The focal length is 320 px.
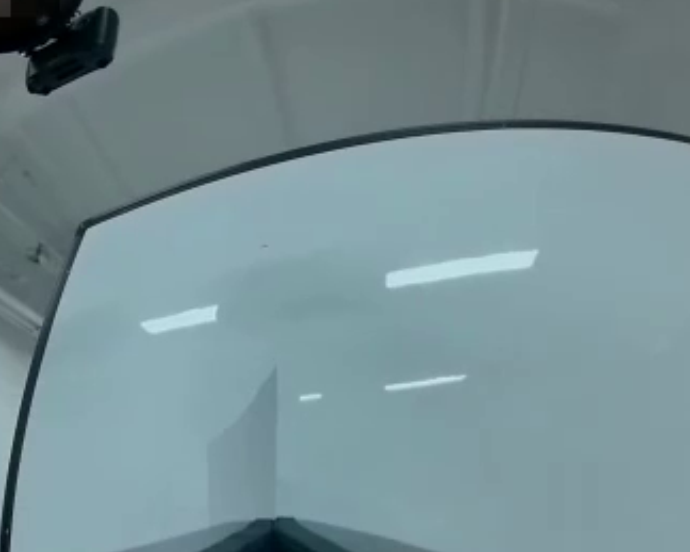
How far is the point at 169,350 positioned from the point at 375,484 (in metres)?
0.213

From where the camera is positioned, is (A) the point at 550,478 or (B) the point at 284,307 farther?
(B) the point at 284,307

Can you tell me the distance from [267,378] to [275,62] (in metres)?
2.452

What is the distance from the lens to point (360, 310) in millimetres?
268

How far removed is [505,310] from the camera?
0.847 feet

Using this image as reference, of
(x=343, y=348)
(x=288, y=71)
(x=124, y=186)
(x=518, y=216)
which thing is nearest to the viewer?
(x=343, y=348)

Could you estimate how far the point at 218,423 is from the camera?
0.217 metres

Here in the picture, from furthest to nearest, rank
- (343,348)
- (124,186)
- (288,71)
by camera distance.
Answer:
(124,186), (288,71), (343,348)

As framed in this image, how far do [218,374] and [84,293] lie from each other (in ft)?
0.798

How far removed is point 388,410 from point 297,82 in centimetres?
252.3

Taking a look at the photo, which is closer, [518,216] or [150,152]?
[518,216]

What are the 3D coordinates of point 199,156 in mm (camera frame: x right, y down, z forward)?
(-1129, -1015, 2468)

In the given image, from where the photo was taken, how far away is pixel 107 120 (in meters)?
2.031

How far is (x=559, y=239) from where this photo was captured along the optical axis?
0.980ft

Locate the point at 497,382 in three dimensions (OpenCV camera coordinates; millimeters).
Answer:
(113, 72, 223)

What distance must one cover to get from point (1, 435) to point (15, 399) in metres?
0.378

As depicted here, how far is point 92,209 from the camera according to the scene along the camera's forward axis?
8.228ft

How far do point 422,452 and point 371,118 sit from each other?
2690 millimetres

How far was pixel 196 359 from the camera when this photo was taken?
253mm

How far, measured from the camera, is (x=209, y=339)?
0.263m

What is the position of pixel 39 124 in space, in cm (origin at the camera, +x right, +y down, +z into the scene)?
(-222.9, -135.4, 181.6)

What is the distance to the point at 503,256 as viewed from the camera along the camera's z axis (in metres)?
0.290

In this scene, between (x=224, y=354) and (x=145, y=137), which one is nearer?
(x=224, y=354)
